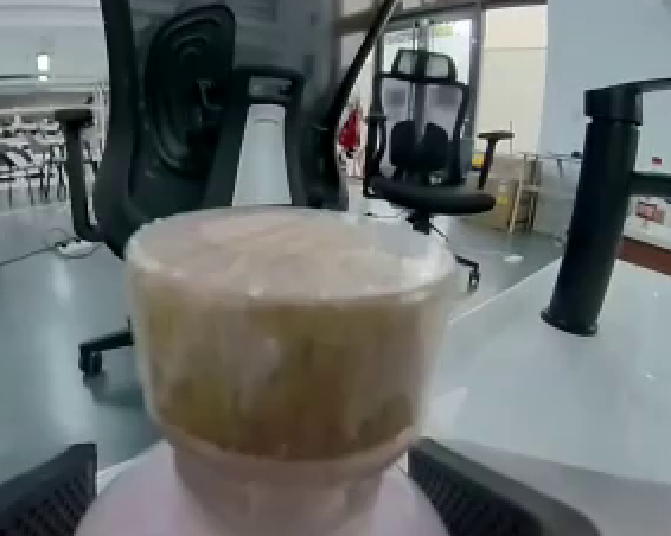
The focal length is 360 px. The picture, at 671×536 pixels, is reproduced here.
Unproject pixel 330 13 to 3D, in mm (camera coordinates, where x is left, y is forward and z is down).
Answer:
(-7, 505, -404)

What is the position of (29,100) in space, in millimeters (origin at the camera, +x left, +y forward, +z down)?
(3883, 3367, -2269)

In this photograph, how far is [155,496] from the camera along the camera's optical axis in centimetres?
6.3

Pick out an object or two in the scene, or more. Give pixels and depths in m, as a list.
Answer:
- tan cap (283, 333): 0.049 m

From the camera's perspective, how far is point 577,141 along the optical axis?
10.488ft

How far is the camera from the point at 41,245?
5.647 ft

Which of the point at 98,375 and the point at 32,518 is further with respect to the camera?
the point at 98,375

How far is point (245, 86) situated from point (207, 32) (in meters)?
0.10

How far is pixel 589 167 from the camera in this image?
24.1 centimetres

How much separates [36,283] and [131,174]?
1.31 metres

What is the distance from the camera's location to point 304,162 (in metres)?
0.61

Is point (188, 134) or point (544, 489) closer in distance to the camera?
point (544, 489)

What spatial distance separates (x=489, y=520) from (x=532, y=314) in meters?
0.24

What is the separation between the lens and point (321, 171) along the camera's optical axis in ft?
2.20

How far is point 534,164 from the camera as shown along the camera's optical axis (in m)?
3.34

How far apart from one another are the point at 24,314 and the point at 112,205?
3.332 feet

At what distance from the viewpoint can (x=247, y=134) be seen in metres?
0.49

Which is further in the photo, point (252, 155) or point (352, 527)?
point (252, 155)
